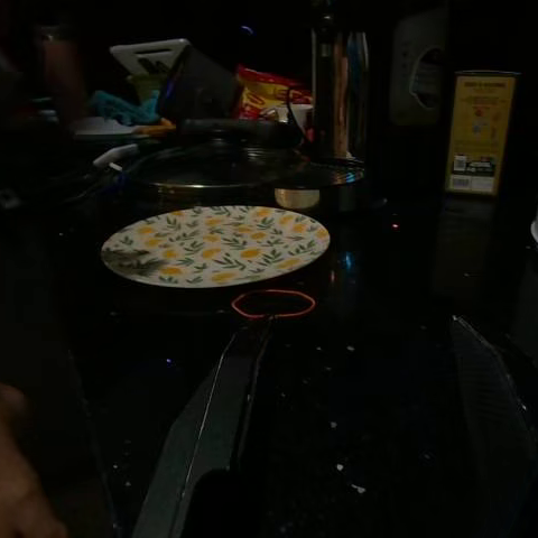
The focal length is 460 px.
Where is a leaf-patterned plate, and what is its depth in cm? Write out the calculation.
Pixel: (222, 246)
Edge pixels: (102, 253), (329, 239)
Size in pixels = sqrt((329 - 102)^2 + (253 - 239)^2) = 227 px
Physical size: about 18.5 cm
Depth = focal length * physical size / size in pixels = 460 * 18.5 / 227 = 37.5 cm
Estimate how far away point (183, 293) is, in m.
0.32
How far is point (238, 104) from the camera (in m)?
0.85
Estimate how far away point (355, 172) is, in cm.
51.5
